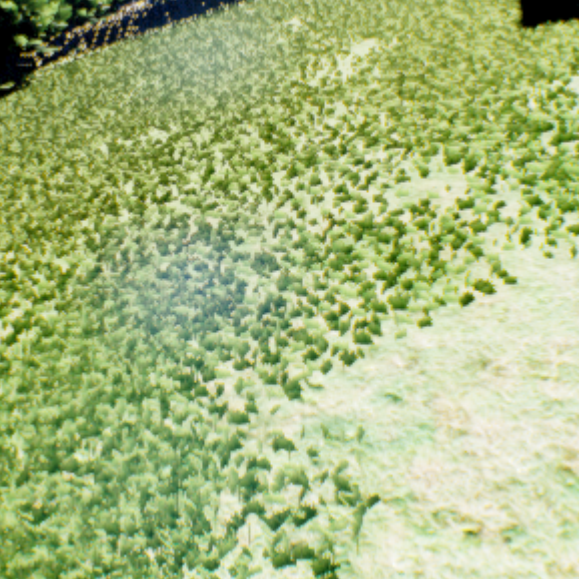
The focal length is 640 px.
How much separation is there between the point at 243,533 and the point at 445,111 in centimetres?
545

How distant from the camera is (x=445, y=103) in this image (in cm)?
732

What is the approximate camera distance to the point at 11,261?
269 inches

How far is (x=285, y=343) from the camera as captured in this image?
14.2 ft

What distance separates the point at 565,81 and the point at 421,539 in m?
5.63

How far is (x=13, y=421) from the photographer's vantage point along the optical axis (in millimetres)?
4263

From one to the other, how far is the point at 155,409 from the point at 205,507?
2.89 ft

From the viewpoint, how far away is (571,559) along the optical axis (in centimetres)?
279

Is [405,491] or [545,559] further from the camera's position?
[405,491]

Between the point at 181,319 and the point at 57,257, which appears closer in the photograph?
the point at 181,319

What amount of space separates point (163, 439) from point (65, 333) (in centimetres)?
182

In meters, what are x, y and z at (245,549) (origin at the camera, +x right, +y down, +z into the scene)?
(-0.22, 1.10, 3.12)

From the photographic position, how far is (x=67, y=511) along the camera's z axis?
350 centimetres

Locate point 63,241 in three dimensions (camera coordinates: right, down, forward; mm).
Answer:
(-2564, -543, 7007)

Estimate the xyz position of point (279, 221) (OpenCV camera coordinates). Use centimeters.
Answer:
(-11, -66, 599)

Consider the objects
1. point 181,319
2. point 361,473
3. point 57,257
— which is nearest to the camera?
point 361,473

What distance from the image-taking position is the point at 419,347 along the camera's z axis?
400 cm

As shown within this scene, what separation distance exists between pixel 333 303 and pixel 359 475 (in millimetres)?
1472

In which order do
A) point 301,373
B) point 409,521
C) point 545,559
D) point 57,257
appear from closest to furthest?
point 545,559, point 409,521, point 301,373, point 57,257

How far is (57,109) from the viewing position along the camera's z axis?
15.2 metres

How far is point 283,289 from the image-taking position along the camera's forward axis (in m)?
4.91

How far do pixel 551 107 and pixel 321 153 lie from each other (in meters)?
2.36

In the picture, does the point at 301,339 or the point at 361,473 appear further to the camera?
the point at 301,339
